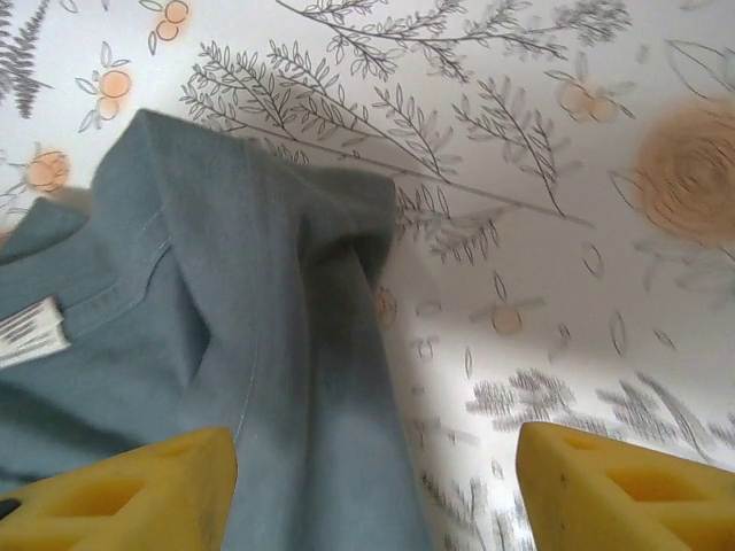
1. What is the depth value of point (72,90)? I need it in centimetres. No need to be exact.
18
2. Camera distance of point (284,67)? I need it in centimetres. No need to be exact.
16
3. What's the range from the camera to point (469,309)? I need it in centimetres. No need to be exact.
15
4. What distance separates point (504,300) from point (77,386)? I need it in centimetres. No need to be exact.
15
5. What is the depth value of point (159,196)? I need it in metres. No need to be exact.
0.13
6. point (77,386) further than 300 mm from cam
no
